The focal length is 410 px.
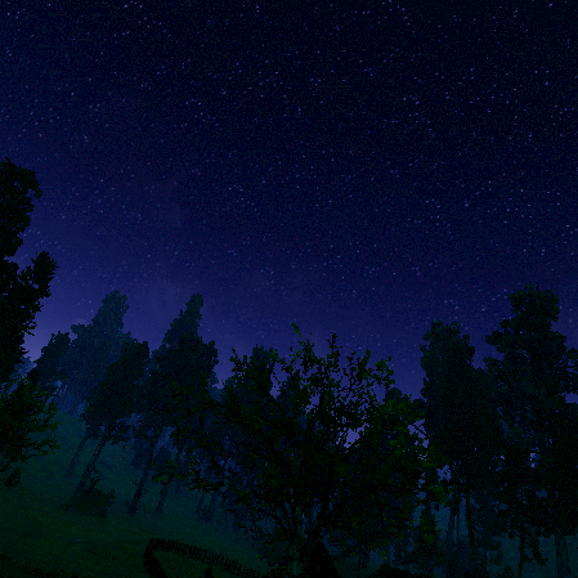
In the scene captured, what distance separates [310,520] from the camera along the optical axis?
20737 millimetres

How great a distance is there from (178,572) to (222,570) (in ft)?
32.7

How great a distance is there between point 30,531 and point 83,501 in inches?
1006

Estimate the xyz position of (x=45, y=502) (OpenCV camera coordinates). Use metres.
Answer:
(-38.42, 33.19, 64.41)

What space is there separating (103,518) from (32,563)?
130 ft

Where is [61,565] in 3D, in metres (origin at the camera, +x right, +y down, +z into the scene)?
(-18.01, 21.52, 32.63)

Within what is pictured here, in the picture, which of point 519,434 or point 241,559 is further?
point 519,434

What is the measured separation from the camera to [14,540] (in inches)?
1463

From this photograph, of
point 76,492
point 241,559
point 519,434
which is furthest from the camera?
point 519,434

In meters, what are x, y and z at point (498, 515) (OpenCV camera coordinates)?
(31.21, 33.73, 67.03)

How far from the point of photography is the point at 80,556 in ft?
126

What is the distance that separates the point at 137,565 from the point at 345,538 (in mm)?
53102

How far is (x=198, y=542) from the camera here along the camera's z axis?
7016 cm

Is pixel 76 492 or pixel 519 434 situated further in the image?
pixel 519 434

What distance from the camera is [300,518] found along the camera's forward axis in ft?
66.0

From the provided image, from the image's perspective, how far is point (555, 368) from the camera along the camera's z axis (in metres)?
80.1

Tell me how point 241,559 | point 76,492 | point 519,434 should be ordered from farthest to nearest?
point 519,434, point 76,492, point 241,559

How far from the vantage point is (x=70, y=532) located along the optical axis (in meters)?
47.3

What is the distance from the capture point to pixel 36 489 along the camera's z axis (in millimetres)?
70320

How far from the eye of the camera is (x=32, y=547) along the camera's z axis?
36.9 meters

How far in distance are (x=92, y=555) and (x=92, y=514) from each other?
28492mm

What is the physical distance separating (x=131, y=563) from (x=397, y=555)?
62.9 meters
